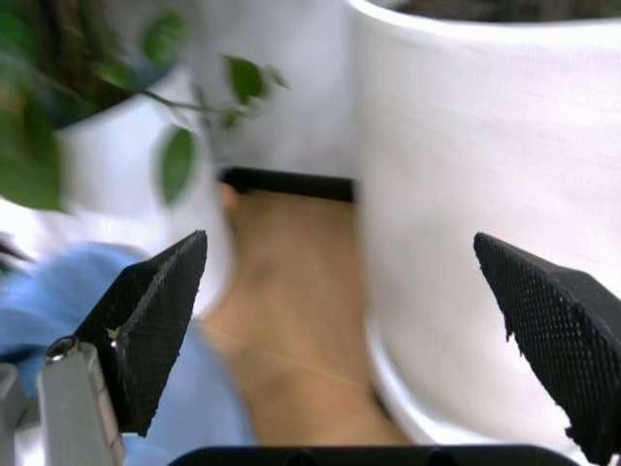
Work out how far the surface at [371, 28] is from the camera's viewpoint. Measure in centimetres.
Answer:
~26.9 centimetres
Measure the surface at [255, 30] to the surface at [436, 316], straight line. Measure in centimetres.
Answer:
~75.6 centimetres
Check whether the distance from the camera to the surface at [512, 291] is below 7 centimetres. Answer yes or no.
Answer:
no
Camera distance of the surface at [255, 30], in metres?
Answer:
~0.843 metres
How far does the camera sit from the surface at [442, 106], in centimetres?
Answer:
~22.9 centimetres
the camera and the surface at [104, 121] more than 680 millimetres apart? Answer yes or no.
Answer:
no
